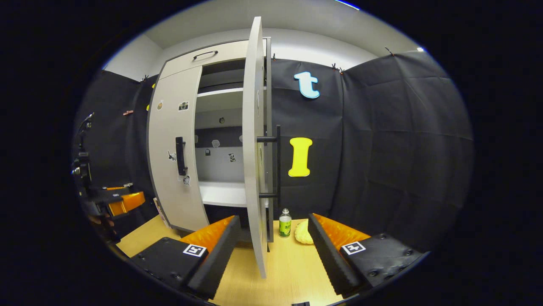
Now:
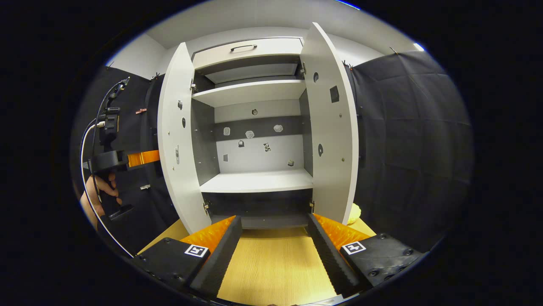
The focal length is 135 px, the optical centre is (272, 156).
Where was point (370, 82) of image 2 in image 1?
[360, 87]
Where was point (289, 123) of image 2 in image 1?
hidden
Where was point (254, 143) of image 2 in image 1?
[220, 153]
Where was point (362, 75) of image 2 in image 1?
[352, 80]
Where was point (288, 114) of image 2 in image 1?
hidden
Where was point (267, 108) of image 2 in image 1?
[234, 116]
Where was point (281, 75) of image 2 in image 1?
hidden
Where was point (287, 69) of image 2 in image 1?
hidden
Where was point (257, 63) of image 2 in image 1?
[221, 70]
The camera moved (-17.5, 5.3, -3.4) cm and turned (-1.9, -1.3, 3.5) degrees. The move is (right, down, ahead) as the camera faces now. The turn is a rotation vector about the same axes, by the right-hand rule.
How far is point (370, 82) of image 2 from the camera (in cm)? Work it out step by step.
In image 1: (360, 87)
Lens distortion: too large to triangulate
Depth ~ 75.5 cm
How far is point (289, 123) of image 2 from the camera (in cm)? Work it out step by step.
In image 1: hidden, so can't triangulate
Depth ~ 72.1 cm
